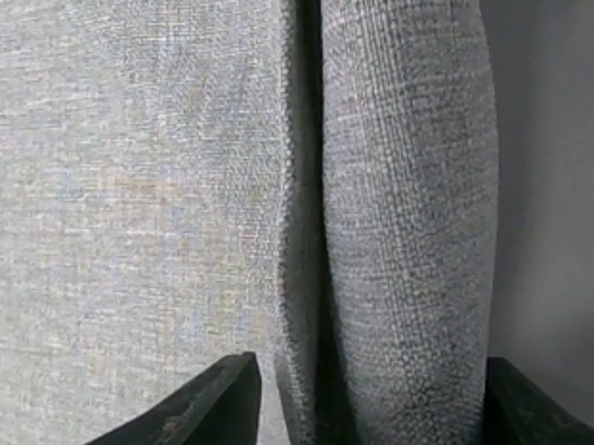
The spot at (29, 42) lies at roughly 235 mm from the camera.
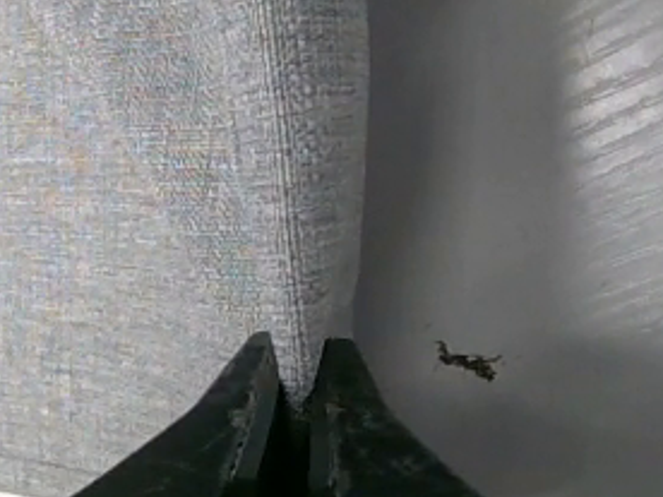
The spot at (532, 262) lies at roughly 166 mm from the camera.
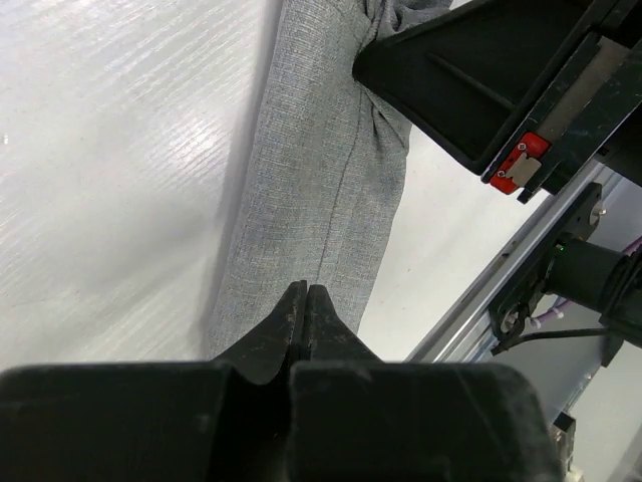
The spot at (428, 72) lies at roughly 154 mm from the camera.
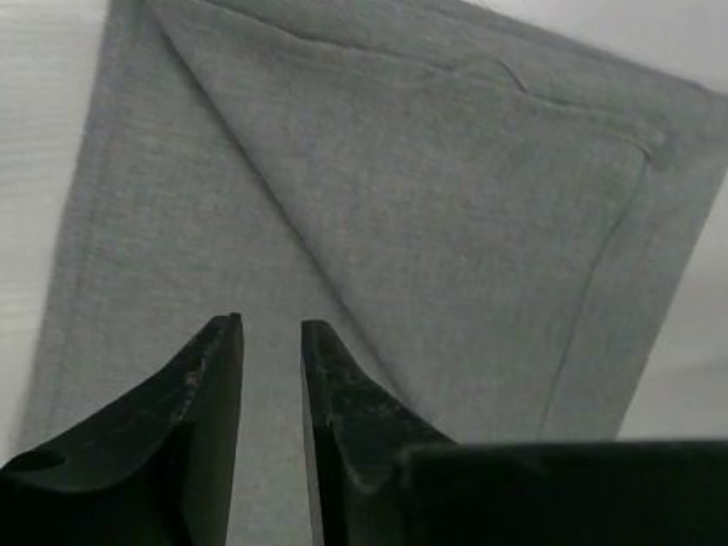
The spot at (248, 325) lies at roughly 264 mm from the camera.
